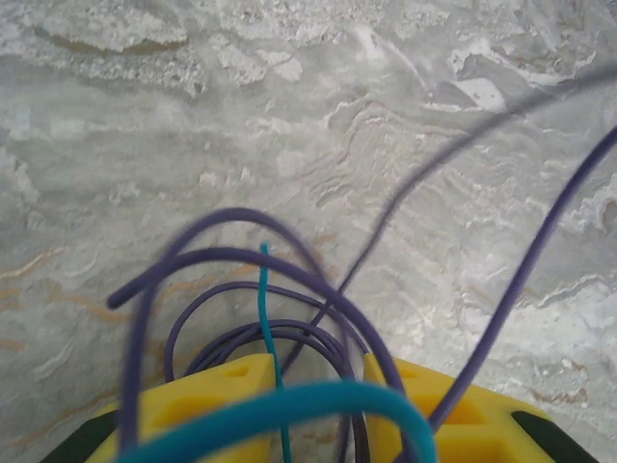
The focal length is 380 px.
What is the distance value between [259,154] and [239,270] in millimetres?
38

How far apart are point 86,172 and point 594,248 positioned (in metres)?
0.23

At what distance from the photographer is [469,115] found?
176mm

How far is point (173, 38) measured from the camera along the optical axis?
4.60 inches

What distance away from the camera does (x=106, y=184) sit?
96 millimetres

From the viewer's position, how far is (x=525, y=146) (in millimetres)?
191

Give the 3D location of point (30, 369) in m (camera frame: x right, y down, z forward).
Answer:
(-0.060, 0.029, 0.079)

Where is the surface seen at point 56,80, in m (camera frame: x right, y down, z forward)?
(-0.067, -0.040, 0.098)

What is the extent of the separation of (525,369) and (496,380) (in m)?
0.02

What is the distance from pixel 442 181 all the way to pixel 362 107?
0.04 meters

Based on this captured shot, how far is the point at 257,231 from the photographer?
0.366 feet

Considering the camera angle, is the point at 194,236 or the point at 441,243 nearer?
the point at 194,236

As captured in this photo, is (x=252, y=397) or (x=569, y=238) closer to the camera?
(x=252, y=397)

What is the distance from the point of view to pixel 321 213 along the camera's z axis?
123 mm

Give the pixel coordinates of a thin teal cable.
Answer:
(262, 306)

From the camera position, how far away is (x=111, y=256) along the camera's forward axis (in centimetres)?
9.2

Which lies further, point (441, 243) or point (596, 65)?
point (596, 65)

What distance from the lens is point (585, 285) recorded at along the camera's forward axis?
0.592 ft
